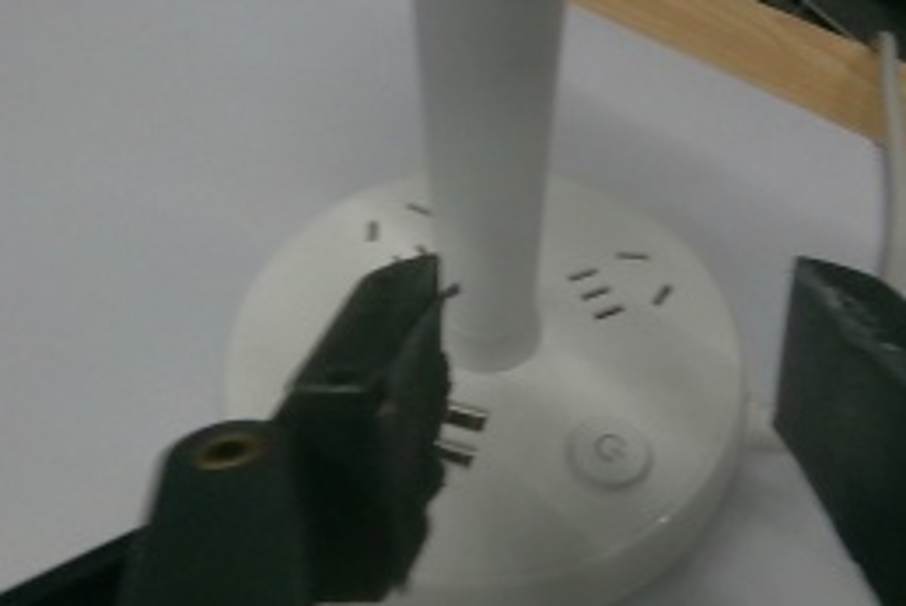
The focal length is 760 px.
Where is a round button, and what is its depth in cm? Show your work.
Pixel: (606, 443)
Opposite edges: (571, 451), (648, 451)
Apparent size = 648 - 571 = 77 px
True size ~ 1.5 cm
Distance = focal length * true size / apparent size = 760 * 1.5 / 77 = 14.8 cm
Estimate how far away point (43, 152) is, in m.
0.246
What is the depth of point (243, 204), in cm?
23.5
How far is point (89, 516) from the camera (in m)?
0.167
